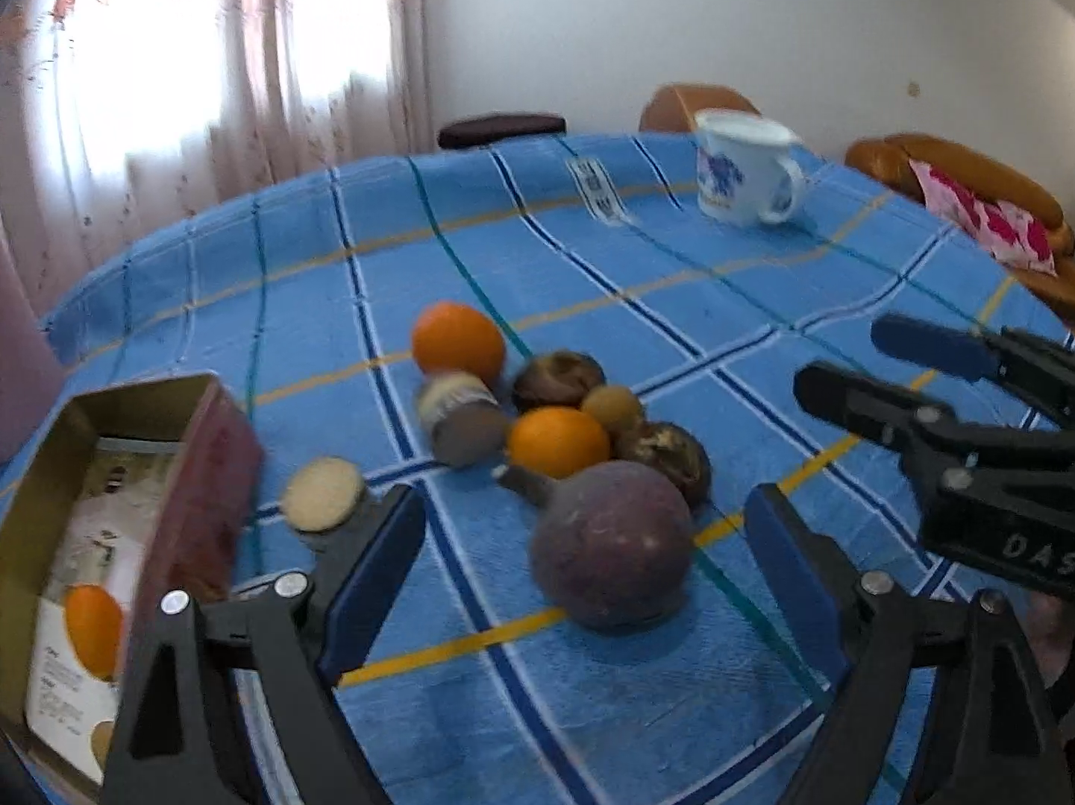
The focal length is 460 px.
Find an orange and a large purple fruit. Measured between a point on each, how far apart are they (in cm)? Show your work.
Orange: at (557, 441), depth: about 15.6 cm
Large purple fruit: at (611, 545), depth: about 10.9 cm
Gap in the image plane: about 2.5 cm
Depth gap = 15.6 - 10.9 = 4.7 cm
Distance = sqrt(gap in the image plane^2 + depth gap^2) = sqrt(2.5^2 + 4.7^2) = 5.3 cm
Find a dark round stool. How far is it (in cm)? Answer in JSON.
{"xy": [478, 131], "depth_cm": 178.3}
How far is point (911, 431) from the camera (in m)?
0.10
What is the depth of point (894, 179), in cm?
182.7
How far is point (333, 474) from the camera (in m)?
0.14
